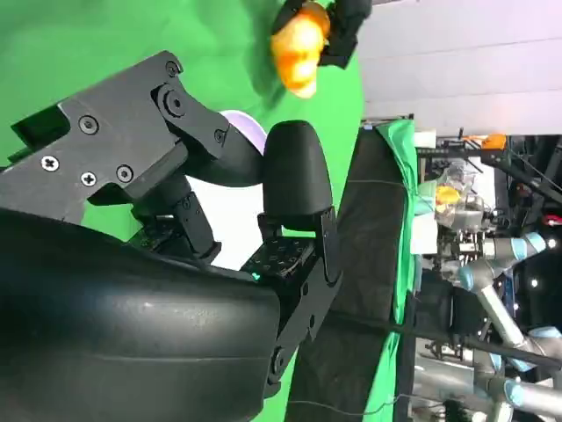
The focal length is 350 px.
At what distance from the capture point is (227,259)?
1.249 ft

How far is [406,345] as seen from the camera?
3.392 feet

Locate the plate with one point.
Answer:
(238, 124)

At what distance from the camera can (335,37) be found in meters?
0.405
